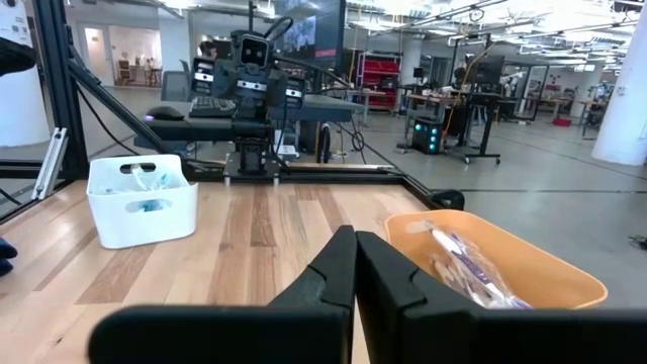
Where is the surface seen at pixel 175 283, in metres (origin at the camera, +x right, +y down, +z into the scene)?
(-0.176, 0.120, 0.388)

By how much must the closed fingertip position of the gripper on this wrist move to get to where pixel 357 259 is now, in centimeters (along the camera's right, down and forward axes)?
(-0.2, 0.0, -2.7)

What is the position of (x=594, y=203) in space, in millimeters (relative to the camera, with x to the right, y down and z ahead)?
(2768, 211, 3315)

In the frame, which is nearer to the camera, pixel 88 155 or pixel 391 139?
pixel 88 155

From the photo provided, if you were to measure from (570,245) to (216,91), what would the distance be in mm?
2820

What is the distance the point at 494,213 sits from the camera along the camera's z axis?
112.45 inches

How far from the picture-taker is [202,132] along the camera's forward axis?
1.059 meters

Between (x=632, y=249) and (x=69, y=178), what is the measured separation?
3342mm

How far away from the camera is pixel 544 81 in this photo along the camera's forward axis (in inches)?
206.05

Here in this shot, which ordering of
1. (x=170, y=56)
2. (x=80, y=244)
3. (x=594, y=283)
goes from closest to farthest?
(x=594, y=283), (x=80, y=244), (x=170, y=56)

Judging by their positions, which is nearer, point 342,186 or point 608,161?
point 342,186

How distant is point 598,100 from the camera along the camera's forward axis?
17.361 ft

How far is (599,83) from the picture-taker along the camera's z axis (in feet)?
17.140

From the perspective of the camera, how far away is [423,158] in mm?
4571

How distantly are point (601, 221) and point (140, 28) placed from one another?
5664 millimetres

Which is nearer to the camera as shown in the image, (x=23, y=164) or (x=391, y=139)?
(x=23, y=164)

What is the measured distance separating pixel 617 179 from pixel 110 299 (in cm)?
561.6

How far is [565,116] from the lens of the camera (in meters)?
5.540

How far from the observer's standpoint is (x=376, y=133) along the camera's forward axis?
200.34 inches

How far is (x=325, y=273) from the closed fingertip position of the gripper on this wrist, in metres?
0.040

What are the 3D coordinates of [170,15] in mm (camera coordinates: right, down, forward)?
(-2019, -2206, 4291)

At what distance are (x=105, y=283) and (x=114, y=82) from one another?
5.196m

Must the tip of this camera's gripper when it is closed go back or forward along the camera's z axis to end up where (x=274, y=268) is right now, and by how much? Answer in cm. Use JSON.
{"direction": "forward", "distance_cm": 32.5}

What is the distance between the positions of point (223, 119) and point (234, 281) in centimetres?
85.7

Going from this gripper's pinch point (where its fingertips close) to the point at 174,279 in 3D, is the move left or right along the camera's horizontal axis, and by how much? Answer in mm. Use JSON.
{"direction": "left", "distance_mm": 192}

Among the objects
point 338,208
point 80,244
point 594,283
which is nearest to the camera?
point 594,283

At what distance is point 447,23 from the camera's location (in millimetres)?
5001
